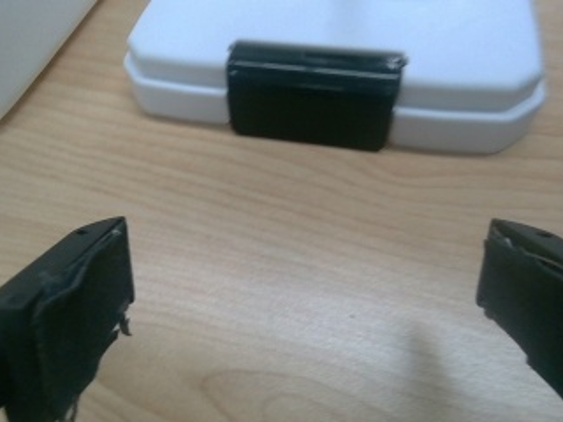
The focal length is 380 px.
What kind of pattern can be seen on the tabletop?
It has a light brown wood grain with wavy, curving lines.
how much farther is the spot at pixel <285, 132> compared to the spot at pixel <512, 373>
49mm
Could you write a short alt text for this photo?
A robot gripper's two dark fingers reach over a wooden surface toward a closed white case with a black latch.
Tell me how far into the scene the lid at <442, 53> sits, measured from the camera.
151mm
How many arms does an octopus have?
Eight arms
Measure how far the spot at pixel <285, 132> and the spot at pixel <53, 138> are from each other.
110mm
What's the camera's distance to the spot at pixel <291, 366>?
119mm
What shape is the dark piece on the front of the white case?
It is roughly a rectangle with slightly rounded corners.
